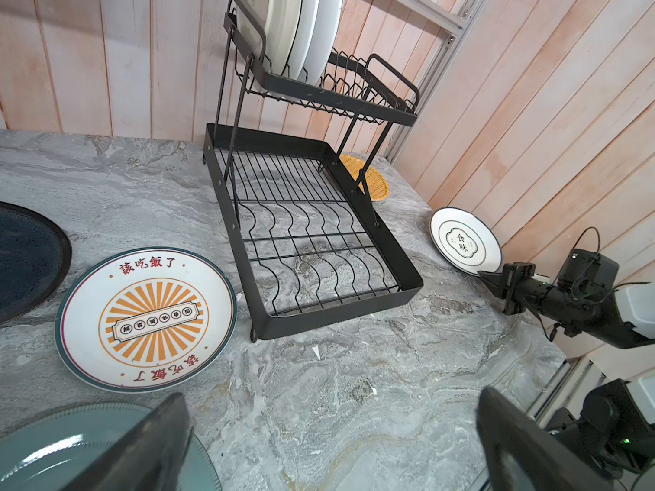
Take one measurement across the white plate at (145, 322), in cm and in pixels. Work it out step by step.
Real span ≈ 17.4 cm
Edges: (129, 251), (161, 388)
Apparent span = √((161 - 129)² + (388 - 251)²) = 141 px
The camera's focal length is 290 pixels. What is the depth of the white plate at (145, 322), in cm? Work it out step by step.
Depth = focal length · real span / apparent span = 290 · 17.4 / 141 = 35.8 cm
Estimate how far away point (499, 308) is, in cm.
65.0
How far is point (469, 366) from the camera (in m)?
0.502
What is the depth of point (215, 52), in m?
0.556
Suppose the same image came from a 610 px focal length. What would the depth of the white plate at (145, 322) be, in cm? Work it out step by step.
Depth = focal length · real span / apparent span = 610 · 17.4 / 141 = 75.3 cm
